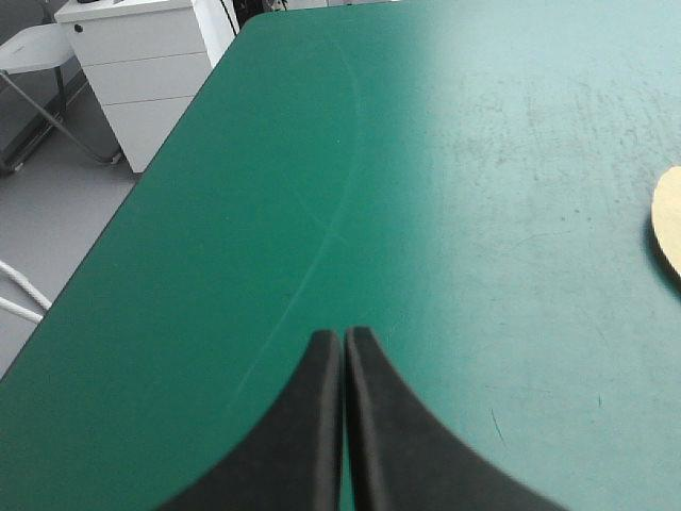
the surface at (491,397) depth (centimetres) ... 29
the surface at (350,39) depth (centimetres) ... 64
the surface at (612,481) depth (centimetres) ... 25
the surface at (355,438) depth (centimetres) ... 9
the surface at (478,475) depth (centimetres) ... 6
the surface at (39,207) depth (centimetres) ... 208
